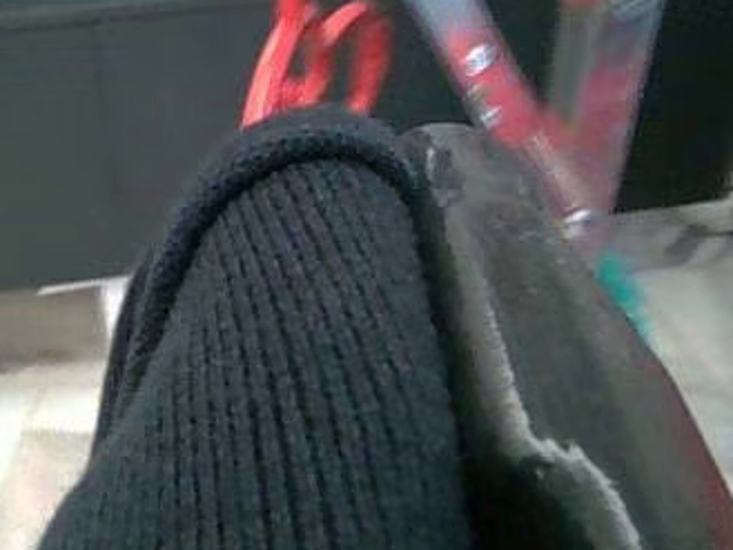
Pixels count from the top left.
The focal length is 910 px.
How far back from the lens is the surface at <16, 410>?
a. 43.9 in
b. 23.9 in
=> a.
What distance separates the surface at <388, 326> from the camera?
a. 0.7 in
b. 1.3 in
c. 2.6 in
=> c.
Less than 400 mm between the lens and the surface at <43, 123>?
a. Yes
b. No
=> b.
